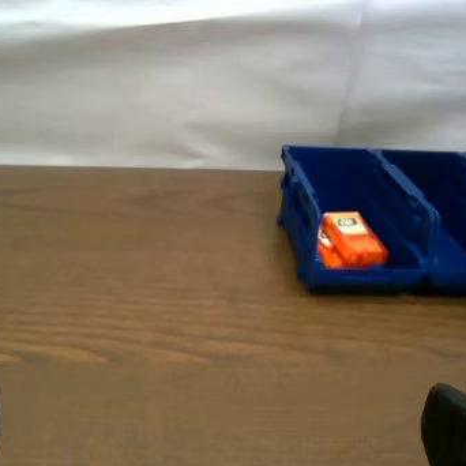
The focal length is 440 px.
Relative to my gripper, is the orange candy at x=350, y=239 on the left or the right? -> My answer: right.
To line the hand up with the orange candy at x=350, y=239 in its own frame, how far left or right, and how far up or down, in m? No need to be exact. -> Move 0.11 m right and 0.09 m down.
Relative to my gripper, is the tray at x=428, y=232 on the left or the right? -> My answer: right.
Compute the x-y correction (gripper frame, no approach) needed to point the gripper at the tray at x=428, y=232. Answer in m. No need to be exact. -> You'd move 0.17 m right and 0.08 m down.
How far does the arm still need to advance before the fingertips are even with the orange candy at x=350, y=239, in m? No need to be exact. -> Roughly 0.28 m ahead of the tips.
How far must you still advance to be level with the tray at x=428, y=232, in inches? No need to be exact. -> 11 in forward.
